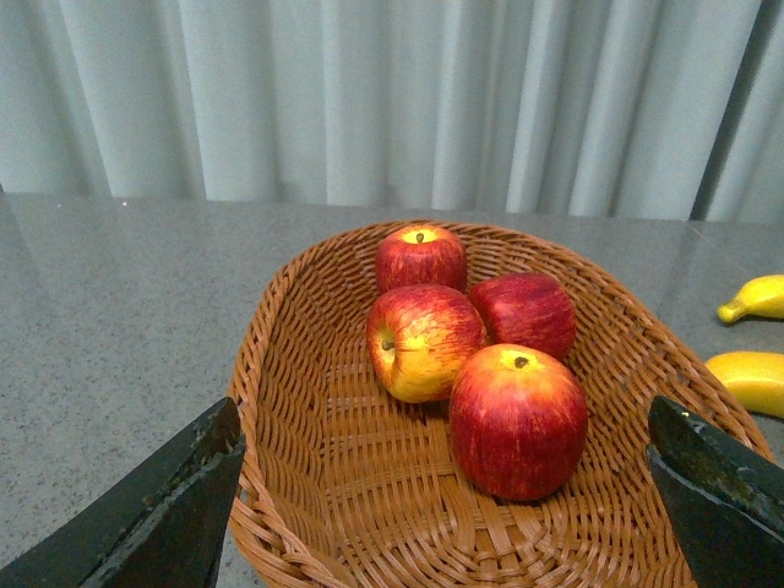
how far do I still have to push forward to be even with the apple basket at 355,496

8.4 cm

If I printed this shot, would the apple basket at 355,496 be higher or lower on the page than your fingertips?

lower

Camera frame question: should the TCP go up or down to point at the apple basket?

down

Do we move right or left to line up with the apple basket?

left

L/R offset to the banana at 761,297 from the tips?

right 30.7 cm

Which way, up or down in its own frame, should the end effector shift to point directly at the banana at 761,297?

down

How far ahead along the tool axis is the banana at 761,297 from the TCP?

28.2 cm

